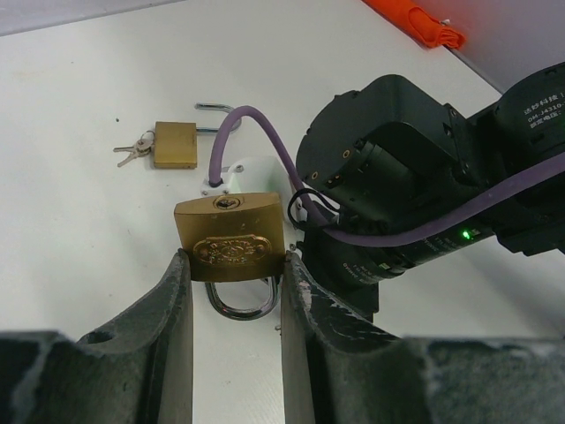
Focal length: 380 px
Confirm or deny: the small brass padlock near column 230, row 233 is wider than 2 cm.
Yes
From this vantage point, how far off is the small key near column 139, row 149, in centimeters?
45.5 cm
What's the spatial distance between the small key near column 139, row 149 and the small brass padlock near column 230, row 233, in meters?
0.356 m
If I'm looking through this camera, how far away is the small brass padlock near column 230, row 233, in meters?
0.131 m
